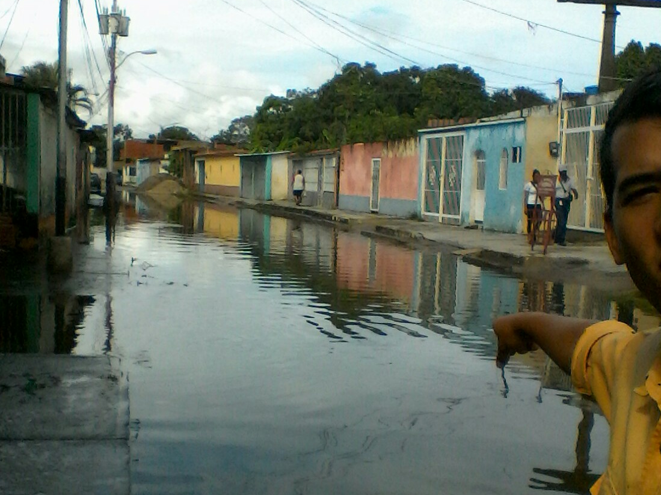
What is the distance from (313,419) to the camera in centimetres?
582

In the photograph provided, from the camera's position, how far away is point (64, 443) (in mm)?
5000

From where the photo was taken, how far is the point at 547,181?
18269 millimetres

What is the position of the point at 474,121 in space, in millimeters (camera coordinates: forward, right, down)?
(27383, 4369, -3830)

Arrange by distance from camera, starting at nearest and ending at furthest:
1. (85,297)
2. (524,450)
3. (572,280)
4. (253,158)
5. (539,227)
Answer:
1. (524,450)
2. (85,297)
3. (572,280)
4. (539,227)
5. (253,158)

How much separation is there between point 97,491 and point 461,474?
1.89 metres

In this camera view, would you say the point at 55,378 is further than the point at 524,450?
Yes

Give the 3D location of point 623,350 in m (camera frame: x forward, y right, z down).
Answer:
(1.52, 0.49, 0.17)

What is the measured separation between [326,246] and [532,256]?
5225mm

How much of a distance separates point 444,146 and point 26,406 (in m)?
24.5

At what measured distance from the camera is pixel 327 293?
39.7ft

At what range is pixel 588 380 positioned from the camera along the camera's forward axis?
162 centimetres

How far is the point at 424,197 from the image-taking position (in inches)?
1206

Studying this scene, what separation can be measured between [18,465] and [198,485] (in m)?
0.94

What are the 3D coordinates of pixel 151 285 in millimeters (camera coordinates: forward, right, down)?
(12357, -2462, 516)

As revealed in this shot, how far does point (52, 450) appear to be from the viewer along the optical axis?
4.86m

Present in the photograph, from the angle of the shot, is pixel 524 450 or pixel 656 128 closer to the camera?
pixel 656 128

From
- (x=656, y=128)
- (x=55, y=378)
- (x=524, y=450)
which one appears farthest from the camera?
(x=55, y=378)

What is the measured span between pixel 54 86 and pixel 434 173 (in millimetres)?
18868

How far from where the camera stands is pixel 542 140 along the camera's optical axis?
23057 millimetres

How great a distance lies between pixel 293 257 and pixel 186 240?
447 cm

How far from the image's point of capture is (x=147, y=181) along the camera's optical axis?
67.4 metres

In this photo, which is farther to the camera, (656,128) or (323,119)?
(323,119)
